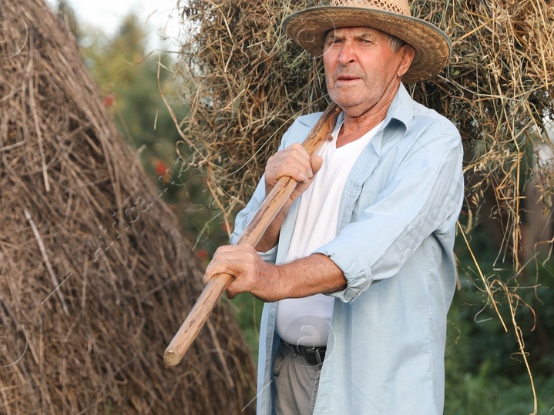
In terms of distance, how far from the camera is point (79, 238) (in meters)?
3.61

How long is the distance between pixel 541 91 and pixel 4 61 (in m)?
2.03

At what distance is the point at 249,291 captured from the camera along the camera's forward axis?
2237 mm

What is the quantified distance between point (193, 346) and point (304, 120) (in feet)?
4.26

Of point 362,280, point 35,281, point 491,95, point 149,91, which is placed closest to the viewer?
point 362,280

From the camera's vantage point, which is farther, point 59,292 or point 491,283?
point 59,292

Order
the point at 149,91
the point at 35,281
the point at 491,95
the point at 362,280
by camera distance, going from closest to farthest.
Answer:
the point at 362,280 < the point at 491,95 < the point at 35,281 < the point at 149,91

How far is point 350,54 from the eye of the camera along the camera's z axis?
2677 millimetres

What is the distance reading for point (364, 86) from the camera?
267cm

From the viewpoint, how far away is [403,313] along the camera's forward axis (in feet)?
8.29

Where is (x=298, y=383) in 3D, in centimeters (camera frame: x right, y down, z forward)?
(6, 50, 268)

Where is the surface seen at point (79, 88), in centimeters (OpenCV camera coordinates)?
(-82, -50, 384)

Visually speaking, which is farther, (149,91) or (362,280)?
(149,91)

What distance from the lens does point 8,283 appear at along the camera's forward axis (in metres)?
3.42

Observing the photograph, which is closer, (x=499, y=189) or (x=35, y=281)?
(x=499, y=189)

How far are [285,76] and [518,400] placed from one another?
4.24m

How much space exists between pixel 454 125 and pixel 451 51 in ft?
0.70

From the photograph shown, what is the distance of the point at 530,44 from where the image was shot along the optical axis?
9.17ft

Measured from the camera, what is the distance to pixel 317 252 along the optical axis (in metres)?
2.28

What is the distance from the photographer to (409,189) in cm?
242

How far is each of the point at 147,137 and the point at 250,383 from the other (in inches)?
296

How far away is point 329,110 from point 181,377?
4.68 feet

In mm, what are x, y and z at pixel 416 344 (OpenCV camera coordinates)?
(359, 358, 2527)
